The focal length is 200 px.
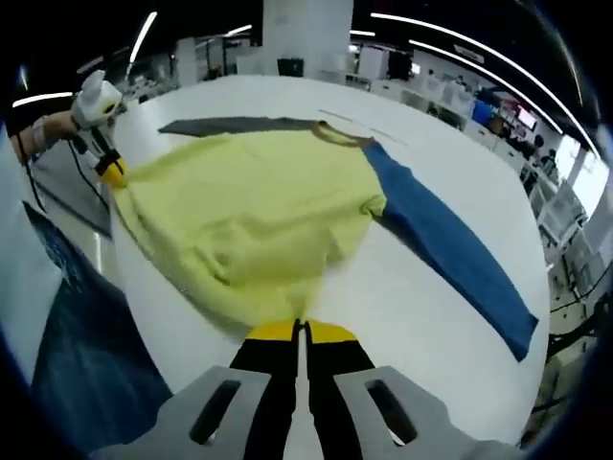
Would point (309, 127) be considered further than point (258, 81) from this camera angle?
No

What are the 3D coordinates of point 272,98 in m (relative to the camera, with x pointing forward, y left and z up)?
(0.628, 0.111, 0.484)

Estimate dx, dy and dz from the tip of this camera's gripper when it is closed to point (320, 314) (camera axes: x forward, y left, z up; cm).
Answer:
(3.0, -0.3, -1.5)

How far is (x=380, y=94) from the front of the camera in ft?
6.052

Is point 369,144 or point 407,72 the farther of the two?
point 407,72

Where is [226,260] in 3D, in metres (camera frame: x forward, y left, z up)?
(0.169, 0.067, -0.027)

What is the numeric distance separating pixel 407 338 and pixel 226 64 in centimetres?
845.1

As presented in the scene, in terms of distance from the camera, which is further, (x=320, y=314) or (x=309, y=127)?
(x=309, y=127)

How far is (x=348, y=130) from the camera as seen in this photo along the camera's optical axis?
1.377 ft

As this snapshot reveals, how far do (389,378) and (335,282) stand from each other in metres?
0.123

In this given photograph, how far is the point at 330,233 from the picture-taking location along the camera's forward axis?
19.6 centimetres

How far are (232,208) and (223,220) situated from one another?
0.073 ft

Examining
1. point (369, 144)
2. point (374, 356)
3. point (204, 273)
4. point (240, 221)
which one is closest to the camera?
point (374, 356)

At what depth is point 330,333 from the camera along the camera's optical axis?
9.3cm

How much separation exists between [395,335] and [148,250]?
264 millimetres

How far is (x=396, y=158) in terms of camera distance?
347mm

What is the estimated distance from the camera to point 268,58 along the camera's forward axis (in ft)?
7.431

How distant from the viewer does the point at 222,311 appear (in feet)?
0.478

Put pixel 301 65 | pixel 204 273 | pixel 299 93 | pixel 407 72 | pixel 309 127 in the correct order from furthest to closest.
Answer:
pixel 407 72, pixel 301 65, pixel 299 93, pixel 309 127, pixel 204 273

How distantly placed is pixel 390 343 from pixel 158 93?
648.7 cm

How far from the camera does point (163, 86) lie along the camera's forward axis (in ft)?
11.891

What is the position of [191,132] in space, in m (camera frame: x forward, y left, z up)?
(0.405, 0.275, 0.240)

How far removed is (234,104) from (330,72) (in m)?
2.665

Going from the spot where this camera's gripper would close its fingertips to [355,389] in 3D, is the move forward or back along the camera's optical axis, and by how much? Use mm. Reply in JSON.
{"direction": "back", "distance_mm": 75}

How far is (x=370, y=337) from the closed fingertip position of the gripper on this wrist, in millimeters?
58

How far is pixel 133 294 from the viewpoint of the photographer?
0.148 metres

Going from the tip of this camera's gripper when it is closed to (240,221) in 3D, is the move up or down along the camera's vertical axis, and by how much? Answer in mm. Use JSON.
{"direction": "up", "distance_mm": 64}
